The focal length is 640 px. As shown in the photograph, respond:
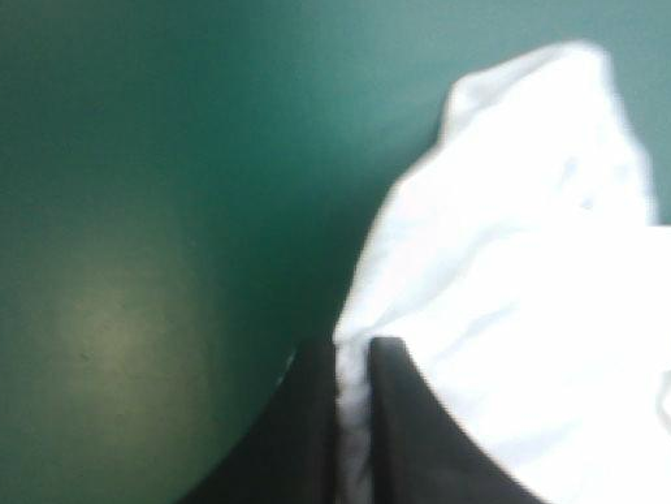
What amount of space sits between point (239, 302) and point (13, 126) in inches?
3.60

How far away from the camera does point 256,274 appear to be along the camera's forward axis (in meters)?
0.215

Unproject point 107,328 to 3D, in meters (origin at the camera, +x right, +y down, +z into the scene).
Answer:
(-0.076, 0.025, 0.218)

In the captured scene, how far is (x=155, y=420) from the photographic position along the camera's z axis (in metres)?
0.226

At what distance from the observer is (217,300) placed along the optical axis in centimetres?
21.7

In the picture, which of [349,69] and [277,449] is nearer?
[277,449]

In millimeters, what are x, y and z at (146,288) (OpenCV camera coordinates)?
(-63, 12, 218)

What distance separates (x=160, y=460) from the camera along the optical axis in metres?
0.228

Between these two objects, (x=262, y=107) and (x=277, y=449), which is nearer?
(x=277, y=449)

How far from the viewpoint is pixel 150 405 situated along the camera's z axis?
0.739 ft

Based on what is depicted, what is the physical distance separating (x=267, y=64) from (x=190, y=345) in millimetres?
97

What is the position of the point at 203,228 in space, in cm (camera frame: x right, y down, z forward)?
(-4.3, -0.8, 21.3)

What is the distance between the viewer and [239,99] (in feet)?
0.670

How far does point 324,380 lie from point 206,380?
132 mm

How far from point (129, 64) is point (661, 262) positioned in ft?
0.571

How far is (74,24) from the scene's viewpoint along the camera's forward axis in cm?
20.1

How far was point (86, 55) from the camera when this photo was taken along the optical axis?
20.2 centimetres

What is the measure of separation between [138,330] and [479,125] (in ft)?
0.425

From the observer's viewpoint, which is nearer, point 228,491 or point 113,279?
point 228,491

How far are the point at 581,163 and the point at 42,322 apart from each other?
182mm

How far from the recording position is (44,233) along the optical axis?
0.707 feet
